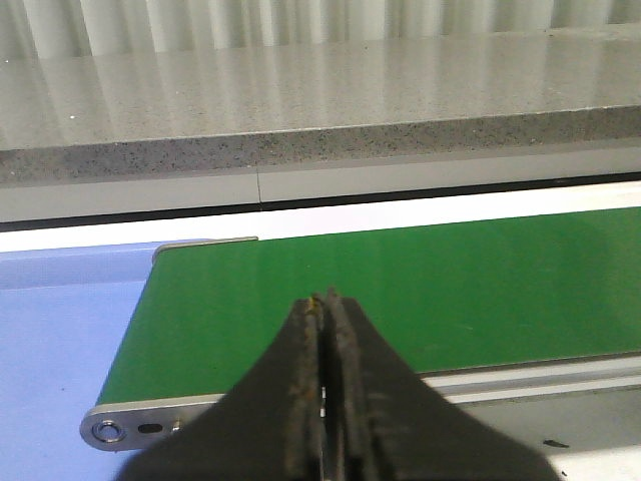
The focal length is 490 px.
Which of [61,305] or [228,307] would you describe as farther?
[61,305]

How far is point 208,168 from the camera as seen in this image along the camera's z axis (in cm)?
53.7

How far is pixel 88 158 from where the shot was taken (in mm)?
522

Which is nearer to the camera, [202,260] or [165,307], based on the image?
[165,307]

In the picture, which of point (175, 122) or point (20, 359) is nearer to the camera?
point (20, 359)

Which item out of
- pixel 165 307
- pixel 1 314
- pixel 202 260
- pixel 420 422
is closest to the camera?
pixel 420 422

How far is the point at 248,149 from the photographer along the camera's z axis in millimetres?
528

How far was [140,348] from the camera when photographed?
0.910 feet

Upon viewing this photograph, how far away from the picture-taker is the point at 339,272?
33.1 centimetres

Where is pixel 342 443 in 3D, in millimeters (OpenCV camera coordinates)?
(3, 36, 79)

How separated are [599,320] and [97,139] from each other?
48.5 centimetres

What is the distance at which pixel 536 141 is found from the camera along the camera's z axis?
55.4 cm

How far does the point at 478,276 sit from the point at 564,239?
0.079 meters

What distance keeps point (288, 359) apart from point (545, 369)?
0.670 ft

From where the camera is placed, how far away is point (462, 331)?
0.895 feet

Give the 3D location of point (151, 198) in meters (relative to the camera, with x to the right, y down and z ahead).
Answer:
(-0.191, -0.022, 0.555)

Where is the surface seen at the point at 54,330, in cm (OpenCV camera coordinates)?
(-21.1, 8.8, 39.2)

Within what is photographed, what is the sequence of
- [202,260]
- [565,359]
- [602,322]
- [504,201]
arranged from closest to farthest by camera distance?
[565,359], [602,322], [202,260], [504,201]

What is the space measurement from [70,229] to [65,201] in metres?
0.031

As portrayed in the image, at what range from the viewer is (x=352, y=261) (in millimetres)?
342

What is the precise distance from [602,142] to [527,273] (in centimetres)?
33.3

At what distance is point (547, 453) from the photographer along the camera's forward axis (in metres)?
0.278

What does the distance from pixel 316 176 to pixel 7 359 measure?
1.094ft
